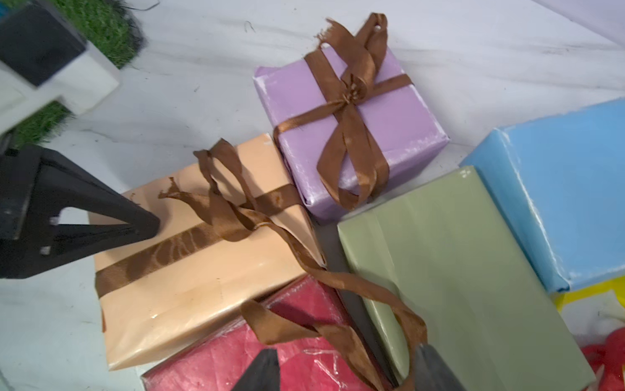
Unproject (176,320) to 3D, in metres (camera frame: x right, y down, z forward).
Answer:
(-0.099, 0.087, 0.220)

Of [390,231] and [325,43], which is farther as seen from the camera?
[325,43]

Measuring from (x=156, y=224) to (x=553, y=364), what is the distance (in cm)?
31.2

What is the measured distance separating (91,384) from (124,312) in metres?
0.104

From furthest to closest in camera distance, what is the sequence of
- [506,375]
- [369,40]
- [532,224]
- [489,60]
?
[489,60] > [369,40] > [532,224] > [506,375]

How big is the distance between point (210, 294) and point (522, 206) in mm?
255

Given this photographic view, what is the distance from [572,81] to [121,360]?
21.11 inches

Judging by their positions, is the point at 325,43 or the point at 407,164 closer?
the point at 407,164

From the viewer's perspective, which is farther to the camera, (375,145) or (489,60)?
(489,60)

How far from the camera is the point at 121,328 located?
0.732 ft

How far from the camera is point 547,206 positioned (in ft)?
0.666

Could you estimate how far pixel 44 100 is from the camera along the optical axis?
15.9 centimetres

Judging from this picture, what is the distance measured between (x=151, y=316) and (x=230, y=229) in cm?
8.3

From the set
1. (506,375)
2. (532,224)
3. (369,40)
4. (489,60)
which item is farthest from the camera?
(489,60)

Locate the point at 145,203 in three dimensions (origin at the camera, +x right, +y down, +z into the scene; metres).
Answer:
(-0.139, 0.007, 0.256)

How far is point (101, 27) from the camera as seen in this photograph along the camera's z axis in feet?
1.311

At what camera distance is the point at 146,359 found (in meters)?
0.226

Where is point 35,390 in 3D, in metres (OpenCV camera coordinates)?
(-0.242, 0.162, 0.275)

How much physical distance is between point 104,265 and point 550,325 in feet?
1.125

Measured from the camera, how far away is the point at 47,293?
0.304 metres

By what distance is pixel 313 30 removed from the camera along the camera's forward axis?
0.394 meters

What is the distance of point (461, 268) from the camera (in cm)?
20.8

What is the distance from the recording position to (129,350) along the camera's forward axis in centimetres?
21.8
